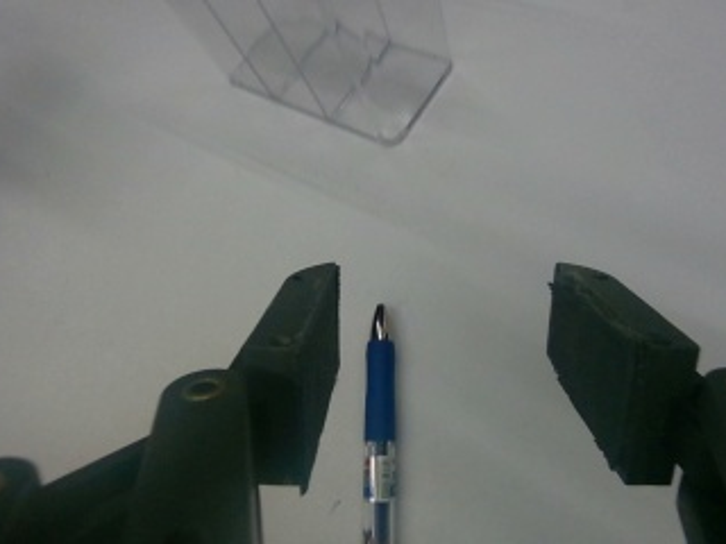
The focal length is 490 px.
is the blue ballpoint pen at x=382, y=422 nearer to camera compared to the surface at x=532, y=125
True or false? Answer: True
